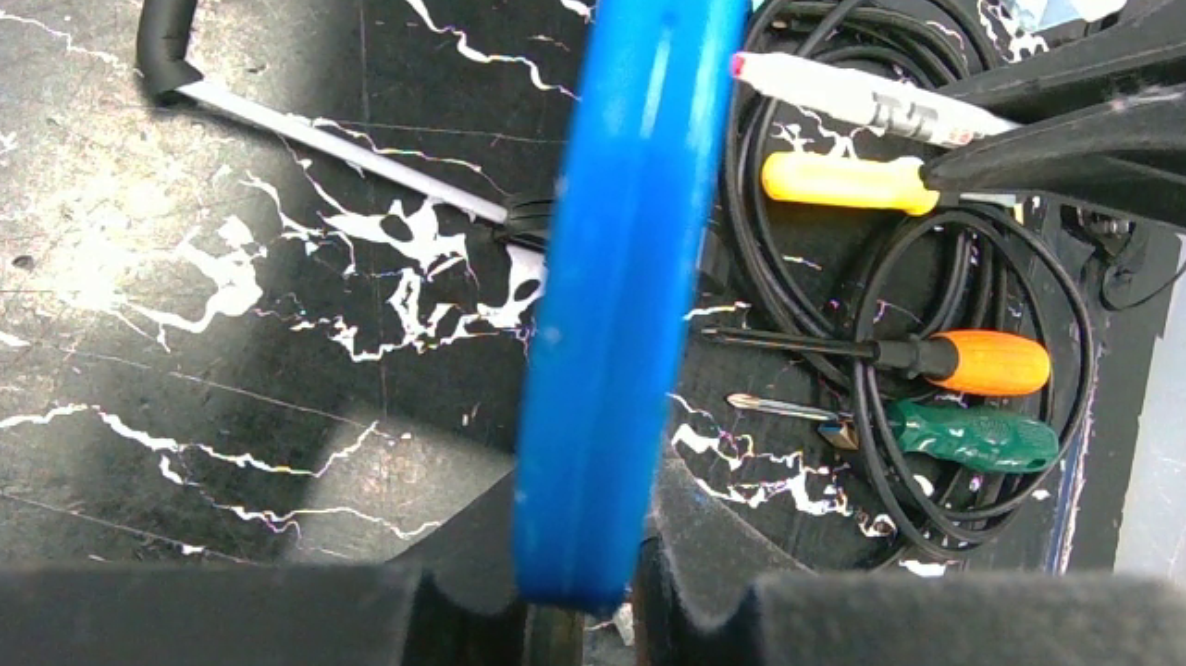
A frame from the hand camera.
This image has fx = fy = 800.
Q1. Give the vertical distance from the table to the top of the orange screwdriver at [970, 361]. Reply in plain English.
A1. It reaches 3.6 centimetres.

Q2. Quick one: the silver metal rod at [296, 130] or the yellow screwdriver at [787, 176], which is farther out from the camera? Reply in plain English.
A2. I'd go with the yellow screwdriver.

